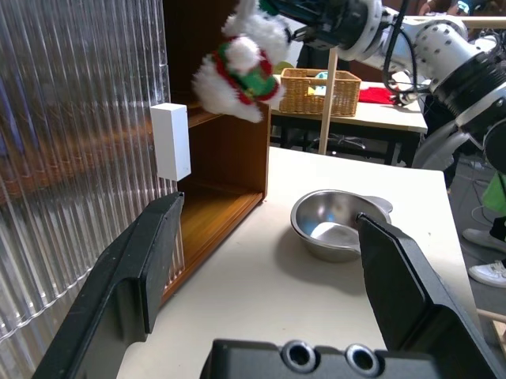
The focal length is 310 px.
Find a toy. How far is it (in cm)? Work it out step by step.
Location: (234, 78)
Edge pixels: (221, 112), (279, 17)
Size in the image = √((279 - 221)² + (112 - 17)²) = 111 px
Actual size ≈ 10.6 cm
Depth = focal length · actual size / size in the image = 310 · 10.6 / 111 = 29.6 cm
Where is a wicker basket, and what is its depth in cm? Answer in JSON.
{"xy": [297, 80], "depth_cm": 94.0}
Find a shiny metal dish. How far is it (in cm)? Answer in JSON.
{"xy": [324, 216], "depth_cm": 43.7}
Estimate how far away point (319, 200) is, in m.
0.43
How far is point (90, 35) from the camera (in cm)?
16.5
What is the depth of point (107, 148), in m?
0.19
